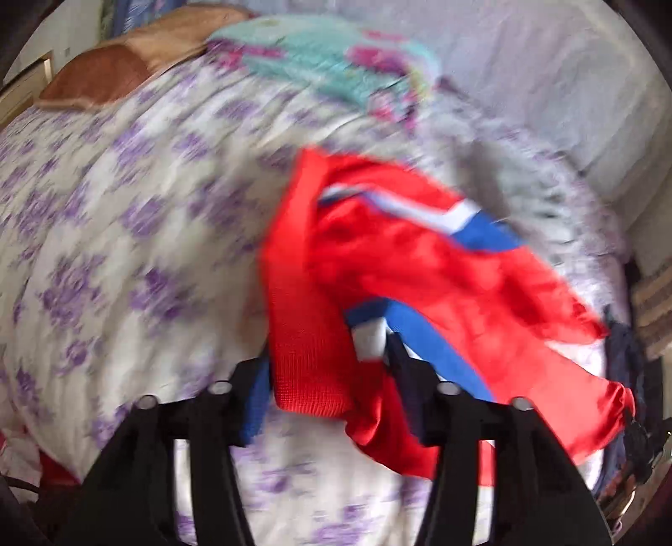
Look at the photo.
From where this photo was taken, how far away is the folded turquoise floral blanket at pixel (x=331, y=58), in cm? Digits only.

31.6

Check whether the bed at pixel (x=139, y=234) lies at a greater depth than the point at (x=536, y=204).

No.

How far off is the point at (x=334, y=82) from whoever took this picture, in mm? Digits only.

341

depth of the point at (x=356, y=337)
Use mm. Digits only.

118

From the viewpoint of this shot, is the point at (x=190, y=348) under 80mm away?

No.

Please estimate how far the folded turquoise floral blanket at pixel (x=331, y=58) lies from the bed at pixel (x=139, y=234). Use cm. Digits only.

39.2

